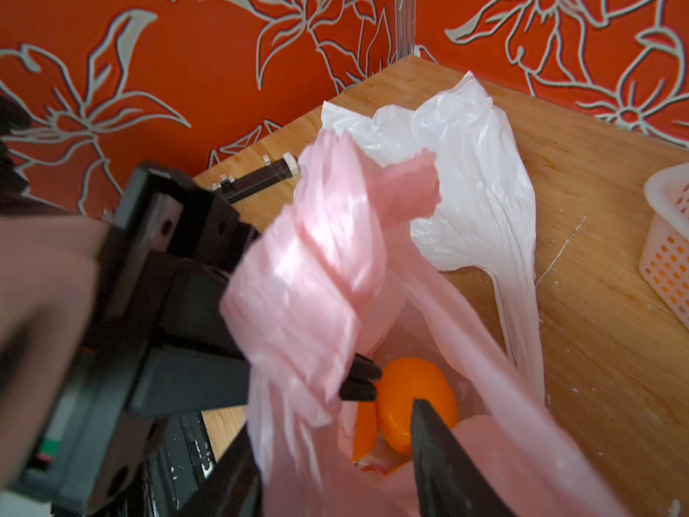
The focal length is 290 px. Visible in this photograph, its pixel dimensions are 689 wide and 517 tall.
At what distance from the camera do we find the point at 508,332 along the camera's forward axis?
30.3 cm

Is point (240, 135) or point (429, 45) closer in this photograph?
point (240, 135)

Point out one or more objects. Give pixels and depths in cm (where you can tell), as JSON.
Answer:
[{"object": "empty white bag", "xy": [468, 179], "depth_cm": 38.8}, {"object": "orange", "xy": [412, 393]}]

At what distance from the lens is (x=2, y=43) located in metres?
0.39

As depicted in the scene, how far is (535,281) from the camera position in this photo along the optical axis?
1.127ft

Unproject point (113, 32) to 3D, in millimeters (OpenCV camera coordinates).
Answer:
(-360, -328, 443)

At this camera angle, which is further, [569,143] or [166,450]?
[569,143]

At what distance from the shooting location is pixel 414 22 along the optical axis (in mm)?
702

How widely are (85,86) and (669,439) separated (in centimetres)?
82.4

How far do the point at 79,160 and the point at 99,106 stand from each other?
98 millimetres

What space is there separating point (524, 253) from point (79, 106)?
69.1cm

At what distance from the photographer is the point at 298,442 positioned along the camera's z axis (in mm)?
79

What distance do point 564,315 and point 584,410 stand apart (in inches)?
3.48

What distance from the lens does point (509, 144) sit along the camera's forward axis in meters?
0.37

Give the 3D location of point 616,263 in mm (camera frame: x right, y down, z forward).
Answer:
(317, 5, 336)

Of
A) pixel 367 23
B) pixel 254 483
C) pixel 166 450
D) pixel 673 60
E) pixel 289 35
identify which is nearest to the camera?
pixel 254 483

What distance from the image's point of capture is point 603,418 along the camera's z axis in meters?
0.26

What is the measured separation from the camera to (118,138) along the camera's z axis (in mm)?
523
